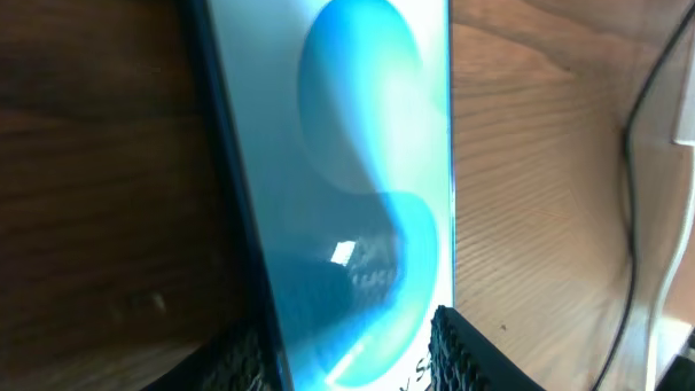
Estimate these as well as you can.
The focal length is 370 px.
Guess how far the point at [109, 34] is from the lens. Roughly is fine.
About 0.07 meters.

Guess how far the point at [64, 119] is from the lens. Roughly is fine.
About 0.06 meters.

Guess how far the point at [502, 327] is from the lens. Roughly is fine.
About 0.18 meters.

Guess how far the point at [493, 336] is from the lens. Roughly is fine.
About 0.18 meters.

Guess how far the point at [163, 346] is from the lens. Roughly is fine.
About 0.08 meters.

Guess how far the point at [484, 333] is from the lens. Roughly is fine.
About 0.17 meters.

